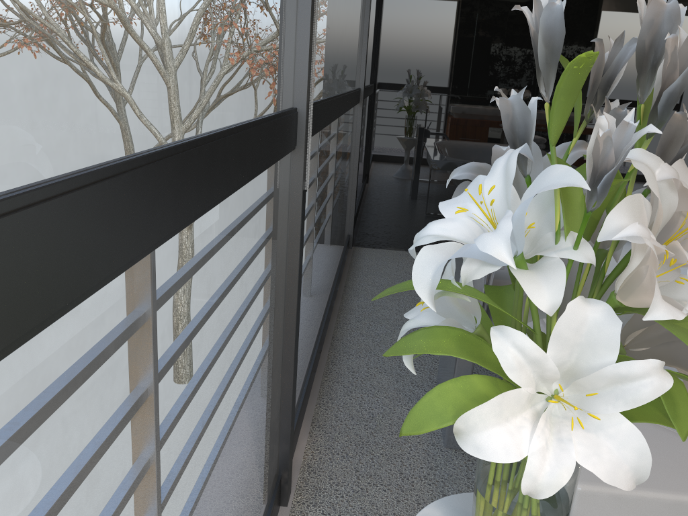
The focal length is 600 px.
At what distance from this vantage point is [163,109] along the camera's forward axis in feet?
5.65

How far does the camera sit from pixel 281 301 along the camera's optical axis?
2124mm

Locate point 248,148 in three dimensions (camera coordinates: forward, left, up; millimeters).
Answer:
(903, 145, 157)

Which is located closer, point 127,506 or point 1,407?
point 127,506

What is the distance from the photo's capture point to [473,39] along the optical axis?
3.76 metres

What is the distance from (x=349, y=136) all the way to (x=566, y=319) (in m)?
3.83

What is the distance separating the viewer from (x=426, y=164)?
4001mm

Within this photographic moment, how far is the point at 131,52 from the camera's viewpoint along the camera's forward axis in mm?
1827

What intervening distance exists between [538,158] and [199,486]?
2.16 metres

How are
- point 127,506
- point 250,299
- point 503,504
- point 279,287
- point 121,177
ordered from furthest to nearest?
point 250,299 → point 279,287 → point 127,506 → point 503,504 → point 121,177

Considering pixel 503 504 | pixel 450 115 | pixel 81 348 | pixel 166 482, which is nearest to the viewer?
pixel 503 504

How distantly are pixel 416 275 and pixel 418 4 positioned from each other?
349cm

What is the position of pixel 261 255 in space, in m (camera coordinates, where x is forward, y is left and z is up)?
(1.37, 0.19, -0.01)

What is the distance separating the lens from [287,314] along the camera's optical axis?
1.50m

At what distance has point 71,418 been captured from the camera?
1.75 m

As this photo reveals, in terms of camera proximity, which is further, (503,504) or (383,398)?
(383,398)

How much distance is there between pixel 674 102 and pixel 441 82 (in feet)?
11.0

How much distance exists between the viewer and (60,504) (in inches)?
125

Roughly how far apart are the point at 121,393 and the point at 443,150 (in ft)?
9.21

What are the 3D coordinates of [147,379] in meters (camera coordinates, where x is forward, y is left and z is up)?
(3.13, 1.03, -0.67)

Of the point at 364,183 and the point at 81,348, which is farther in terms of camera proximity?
the point at 364,183

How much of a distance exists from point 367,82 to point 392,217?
92cm

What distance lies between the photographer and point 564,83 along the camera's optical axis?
627mm
